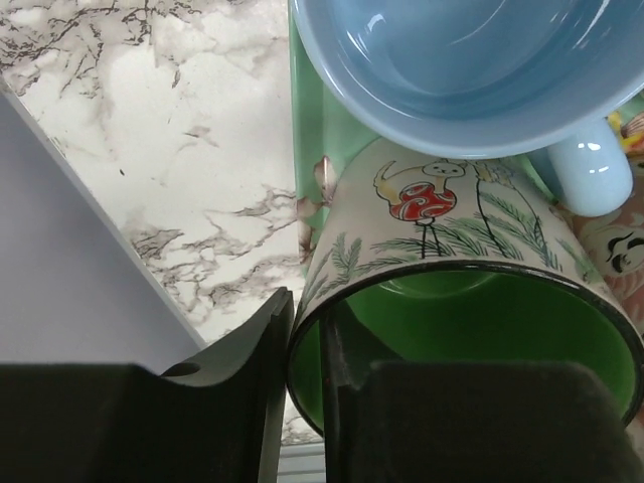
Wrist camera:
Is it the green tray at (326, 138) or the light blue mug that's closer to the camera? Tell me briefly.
The light blue mug is closest.
